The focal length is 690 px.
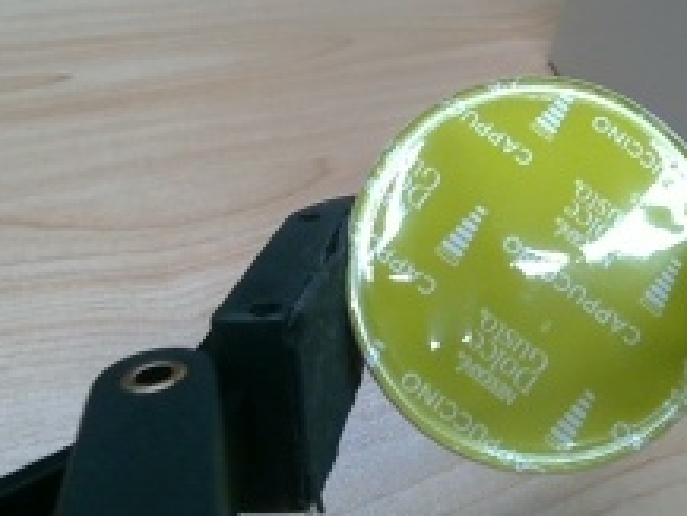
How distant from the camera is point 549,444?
0.083 m

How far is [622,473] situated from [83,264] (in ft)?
0.501

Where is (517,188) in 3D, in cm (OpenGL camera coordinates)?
(2.2, 0.9, -8.6)

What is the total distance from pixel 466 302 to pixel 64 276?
0.145 metres

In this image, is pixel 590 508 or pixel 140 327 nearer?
pixel 590 508

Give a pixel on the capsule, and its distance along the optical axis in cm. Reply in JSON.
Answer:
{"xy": [536, 270], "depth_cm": 8.5}

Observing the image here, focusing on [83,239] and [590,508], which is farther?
[83,239]

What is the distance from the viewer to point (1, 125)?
23.3 cm

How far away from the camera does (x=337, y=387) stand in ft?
0.283

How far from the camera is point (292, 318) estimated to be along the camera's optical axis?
0.238 feet

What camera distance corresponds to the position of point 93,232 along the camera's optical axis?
0.685 ft

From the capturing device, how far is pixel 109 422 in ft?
0.216

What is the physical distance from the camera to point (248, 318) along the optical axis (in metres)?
0.073

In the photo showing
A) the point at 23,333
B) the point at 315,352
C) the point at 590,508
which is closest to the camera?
the point at 315,352

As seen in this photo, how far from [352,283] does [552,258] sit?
26mm

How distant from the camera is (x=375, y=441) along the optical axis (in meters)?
0.173

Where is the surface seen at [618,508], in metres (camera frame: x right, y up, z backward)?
(0.067, -0.061, -0.161)

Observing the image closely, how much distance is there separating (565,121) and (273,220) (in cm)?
13.5
